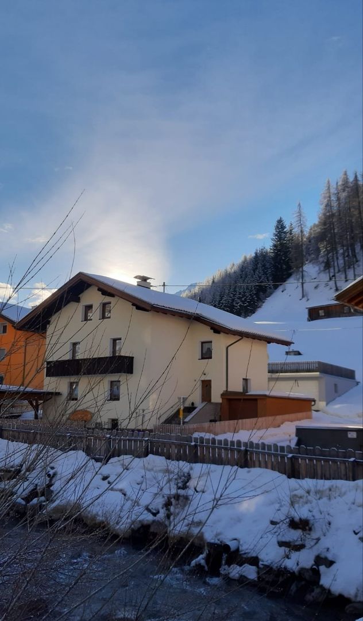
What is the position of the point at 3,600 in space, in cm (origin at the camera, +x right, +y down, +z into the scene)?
(-139, 227, 360)

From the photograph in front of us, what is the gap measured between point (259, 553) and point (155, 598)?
2.77 m

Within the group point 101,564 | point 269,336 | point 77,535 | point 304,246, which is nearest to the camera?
point 77,535

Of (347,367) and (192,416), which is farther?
(347,367)

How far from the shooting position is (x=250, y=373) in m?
29.1

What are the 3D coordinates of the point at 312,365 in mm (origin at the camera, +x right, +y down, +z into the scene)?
(10725, 4483, 37500)

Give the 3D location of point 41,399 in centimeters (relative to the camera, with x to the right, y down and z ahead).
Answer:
(-818, 519, 2683)

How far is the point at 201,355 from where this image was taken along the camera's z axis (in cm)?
2683

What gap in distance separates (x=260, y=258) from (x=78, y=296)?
13.0 m

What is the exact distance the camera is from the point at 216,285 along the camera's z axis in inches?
482

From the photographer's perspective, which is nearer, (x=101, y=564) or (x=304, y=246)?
(x=101, y=564)

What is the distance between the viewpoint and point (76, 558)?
5160mm

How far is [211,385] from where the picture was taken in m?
26.4

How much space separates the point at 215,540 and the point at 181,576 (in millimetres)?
1158

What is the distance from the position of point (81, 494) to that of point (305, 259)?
79691 mm

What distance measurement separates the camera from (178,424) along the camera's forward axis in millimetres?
23172

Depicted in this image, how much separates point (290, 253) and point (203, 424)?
42.2m

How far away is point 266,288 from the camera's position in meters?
48.0

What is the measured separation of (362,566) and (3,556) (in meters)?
7.15

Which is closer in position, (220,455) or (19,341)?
(19,341)

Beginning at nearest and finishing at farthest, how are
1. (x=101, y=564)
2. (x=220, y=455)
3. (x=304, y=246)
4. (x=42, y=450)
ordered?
1. (x=42, y=450)
2. (x=101, y=564)
3. (x=220, y=455)
4. (x=304, y=246)

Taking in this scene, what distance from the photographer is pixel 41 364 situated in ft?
12.6

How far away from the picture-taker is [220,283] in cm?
1300
